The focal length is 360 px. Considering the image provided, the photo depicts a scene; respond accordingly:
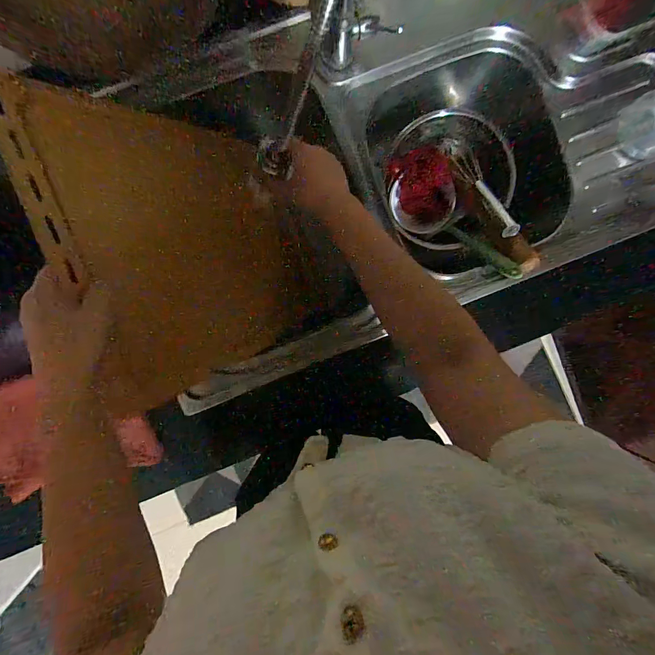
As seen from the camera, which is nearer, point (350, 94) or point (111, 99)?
point (111, 99)

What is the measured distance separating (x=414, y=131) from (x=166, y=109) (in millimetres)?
383

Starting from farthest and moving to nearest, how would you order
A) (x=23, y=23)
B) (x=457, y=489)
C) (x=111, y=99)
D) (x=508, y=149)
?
1. (x=508, y=149)
2. (x=111, y=99)
3. (x=23, y=23)
4. (x=457, y=489)

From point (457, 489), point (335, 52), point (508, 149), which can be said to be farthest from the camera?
point (508, 149)

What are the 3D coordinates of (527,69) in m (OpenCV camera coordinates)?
(0.313, -0.403, 0.558)

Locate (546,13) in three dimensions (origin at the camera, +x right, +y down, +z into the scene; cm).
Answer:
(32.2, -46.3, 52.7)

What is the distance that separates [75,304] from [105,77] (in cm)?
27.6

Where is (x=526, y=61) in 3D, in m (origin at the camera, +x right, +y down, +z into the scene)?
(0.310, -0.415, 0.558)

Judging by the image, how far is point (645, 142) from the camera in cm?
53.9

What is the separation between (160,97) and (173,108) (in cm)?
1.8

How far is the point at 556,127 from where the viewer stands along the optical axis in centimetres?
55.5

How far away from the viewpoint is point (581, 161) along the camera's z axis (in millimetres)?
537

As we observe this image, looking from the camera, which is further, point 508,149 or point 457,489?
point 508,149

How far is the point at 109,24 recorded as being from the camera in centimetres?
39.9

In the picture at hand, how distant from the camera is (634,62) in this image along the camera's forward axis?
52.1 cm

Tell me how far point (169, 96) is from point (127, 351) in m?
0.336

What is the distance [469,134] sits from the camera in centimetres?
58.5

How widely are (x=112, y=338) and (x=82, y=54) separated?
0.331m

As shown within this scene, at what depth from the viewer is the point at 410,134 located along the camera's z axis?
604mm

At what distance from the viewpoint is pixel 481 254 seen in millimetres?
557

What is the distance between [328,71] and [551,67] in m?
0.340

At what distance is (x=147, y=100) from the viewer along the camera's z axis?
45.1cm

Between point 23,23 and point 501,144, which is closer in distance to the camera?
point 23,23
